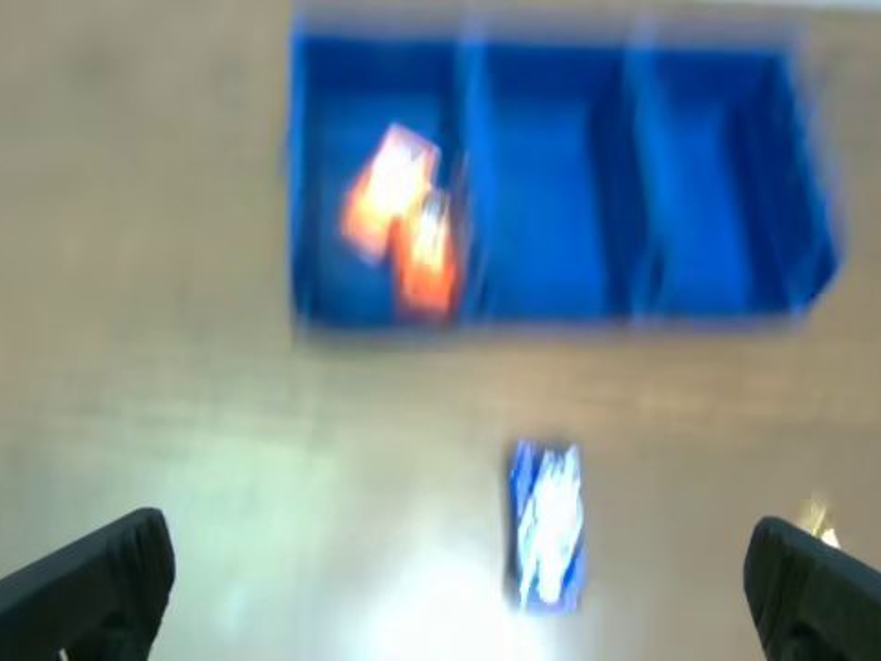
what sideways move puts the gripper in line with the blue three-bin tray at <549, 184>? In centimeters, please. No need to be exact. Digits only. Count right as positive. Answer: 5
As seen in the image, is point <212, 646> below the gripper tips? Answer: Yes.
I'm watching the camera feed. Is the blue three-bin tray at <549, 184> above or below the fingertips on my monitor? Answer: Above.
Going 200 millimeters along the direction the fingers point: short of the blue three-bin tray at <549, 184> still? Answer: Yes.
